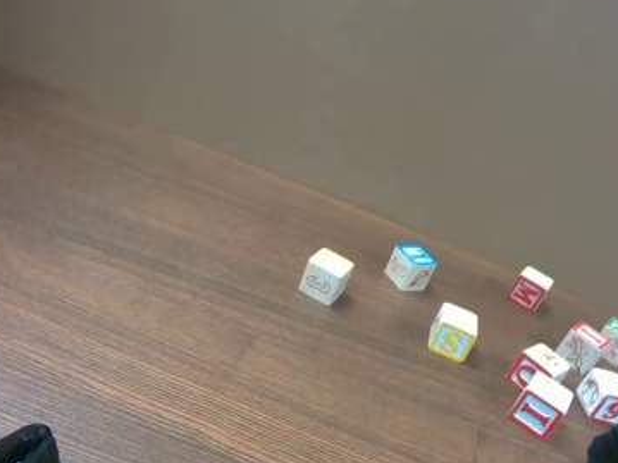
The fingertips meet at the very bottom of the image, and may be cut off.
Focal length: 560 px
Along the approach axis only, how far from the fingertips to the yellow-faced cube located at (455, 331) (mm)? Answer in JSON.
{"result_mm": 291}
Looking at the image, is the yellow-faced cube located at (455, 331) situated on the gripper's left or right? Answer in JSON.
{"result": "right"}
